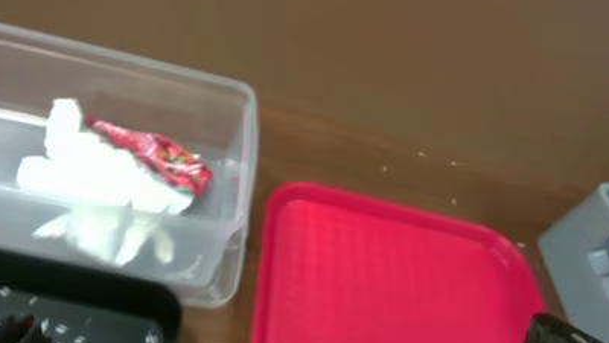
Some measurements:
* **the plain brown wall near (439, 12) distance from viewpoint (meters):** 0.557
* **deeper of the surface at (96, 215) and the surface at (501, 307):** surface at (501, 307)
* **the surface at (175, 70) camera distance (meters):** 0.461
